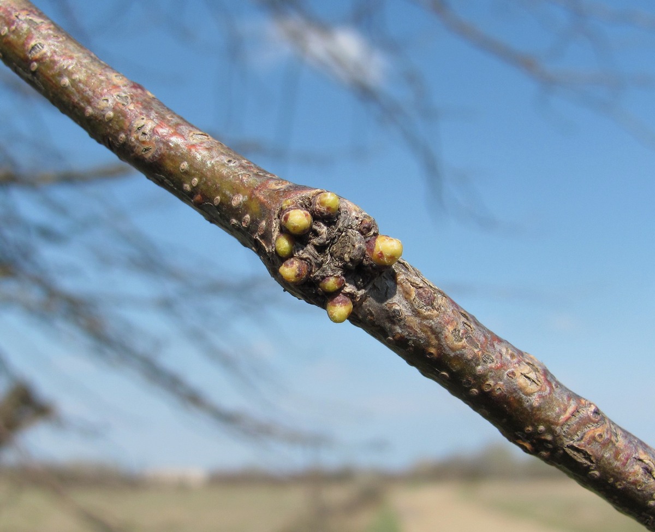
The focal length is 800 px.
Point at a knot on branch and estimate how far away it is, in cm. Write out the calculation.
Position in the image: (331, 250)
Opposite edges: (286, 199), (363, 289)
Size in pixels = sqrt((363 - 286)^2 + (289 - 199)^2) = 118 px
Physical size: about 1.4 cm
Distance = focal length * physical size / size in pixels = 800 * 1.4 / 118 = 9.5 cm
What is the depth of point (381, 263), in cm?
9.3
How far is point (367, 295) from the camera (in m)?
0.095
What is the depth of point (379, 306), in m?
0.095
